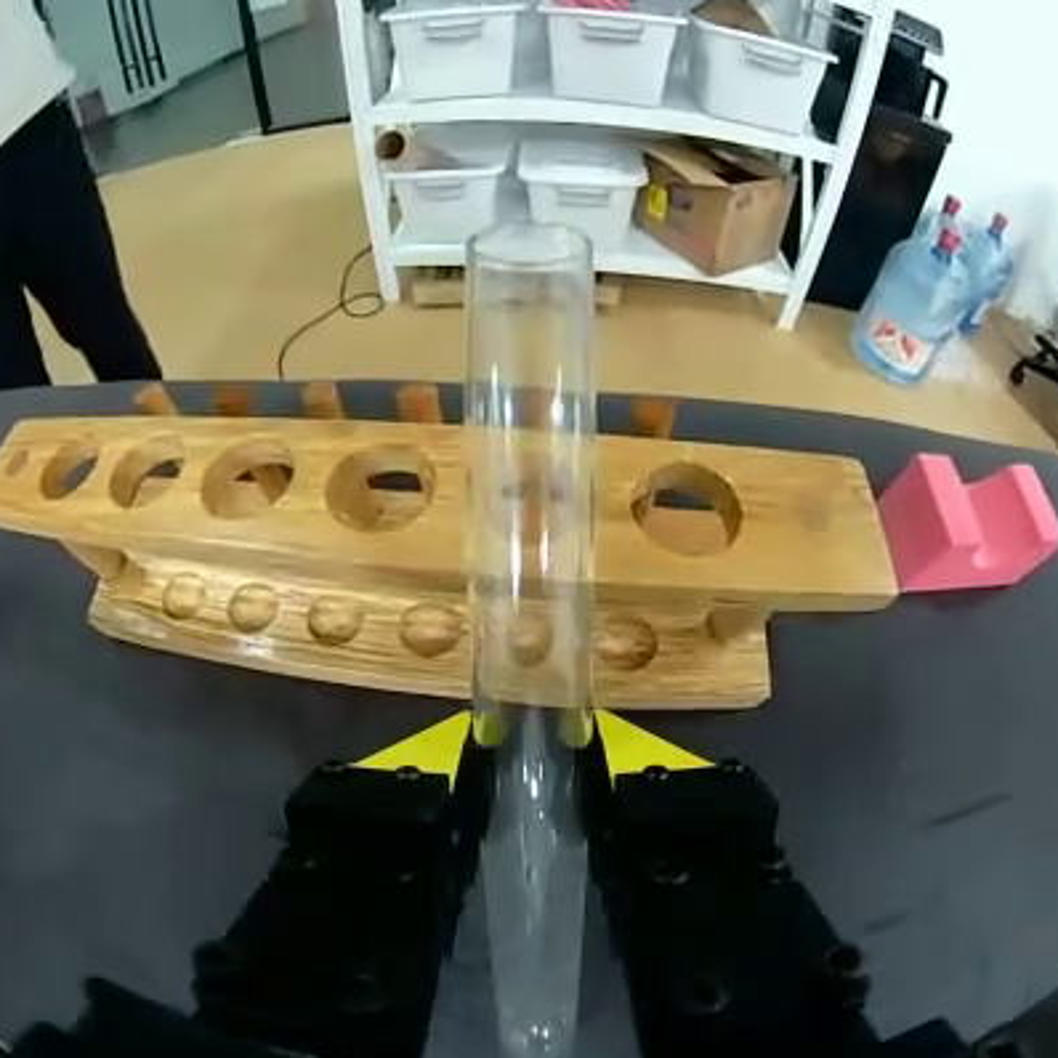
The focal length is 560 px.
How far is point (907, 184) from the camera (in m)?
1.145
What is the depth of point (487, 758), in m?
0.096
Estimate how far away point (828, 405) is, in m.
1.311
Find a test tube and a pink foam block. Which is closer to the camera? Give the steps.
Test tube: pixel (530, 272), depth ≈ 9.5 cm
Pink foam block: pixel (955, 532), depth ≈ 16.2 cm
Comparison: 9.5 < 16.2
Closer to the camera: test tube
